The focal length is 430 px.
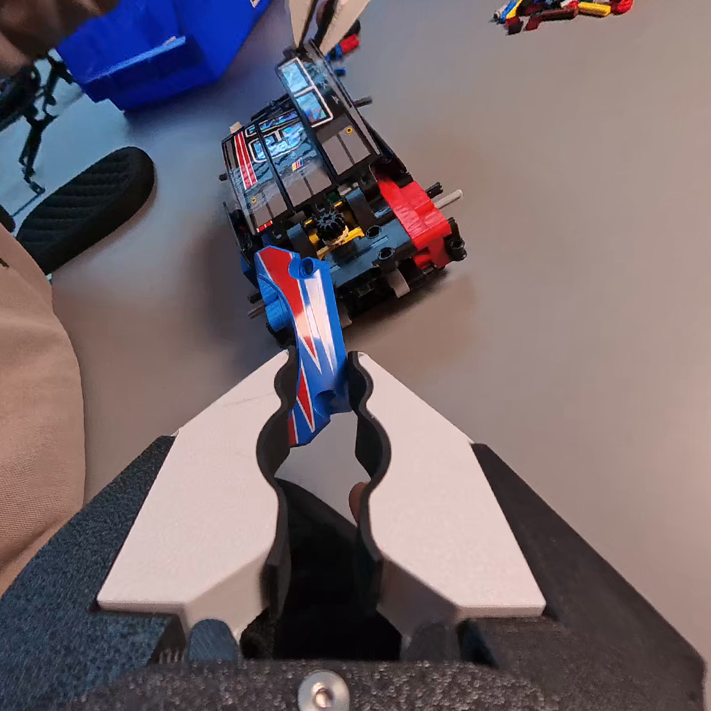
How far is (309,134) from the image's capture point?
22.1 cm

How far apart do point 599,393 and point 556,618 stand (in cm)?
13.6

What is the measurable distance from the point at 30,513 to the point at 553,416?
26.4cm

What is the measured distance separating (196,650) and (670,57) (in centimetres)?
34.6

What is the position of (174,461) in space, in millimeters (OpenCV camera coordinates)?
(-37, 22, 84)

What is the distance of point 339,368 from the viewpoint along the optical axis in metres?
0.144

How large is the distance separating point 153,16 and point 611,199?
0.693 metres

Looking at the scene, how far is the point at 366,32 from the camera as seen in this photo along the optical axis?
0.431m

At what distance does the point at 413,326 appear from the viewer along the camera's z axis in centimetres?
22.9

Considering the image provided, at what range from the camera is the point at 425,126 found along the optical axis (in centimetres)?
31.8

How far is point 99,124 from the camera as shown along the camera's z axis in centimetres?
61.8

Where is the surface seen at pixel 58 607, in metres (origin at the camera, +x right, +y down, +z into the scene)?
(-0.043, 0.037, 0.056)

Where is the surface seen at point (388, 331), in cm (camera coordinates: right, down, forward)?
(1.6, -1.0, 23.3)

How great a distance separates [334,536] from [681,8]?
1.146 feet

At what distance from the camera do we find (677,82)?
252 millimetres

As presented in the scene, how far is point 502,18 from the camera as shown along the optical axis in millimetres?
347

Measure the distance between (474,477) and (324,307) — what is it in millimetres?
82

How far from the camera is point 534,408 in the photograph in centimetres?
18.3
